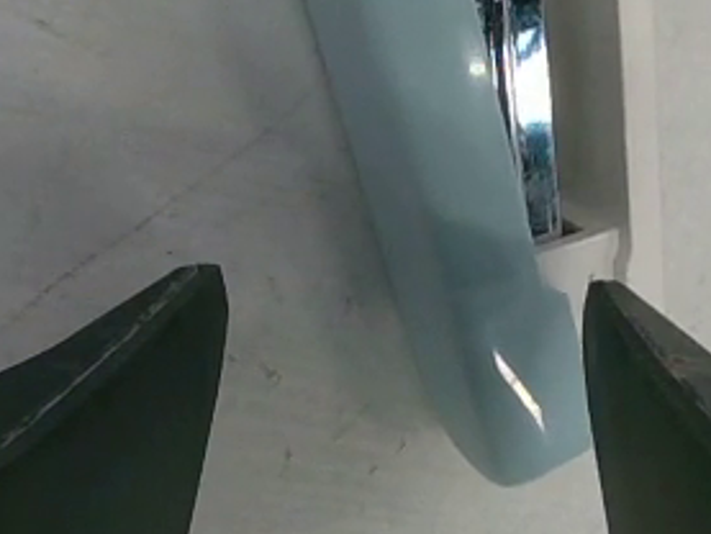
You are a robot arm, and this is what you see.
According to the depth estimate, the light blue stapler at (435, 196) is 15.0 centimeters from the camera.
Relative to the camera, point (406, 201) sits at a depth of 15.3 centimeters.
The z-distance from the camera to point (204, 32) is 15.5 centimeters.
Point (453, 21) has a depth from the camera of 14.0 centimeters.
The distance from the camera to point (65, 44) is 14.8 centimeters.
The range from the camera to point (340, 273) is 17.8 centimeters.
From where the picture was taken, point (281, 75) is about 16.2 centimeters away.
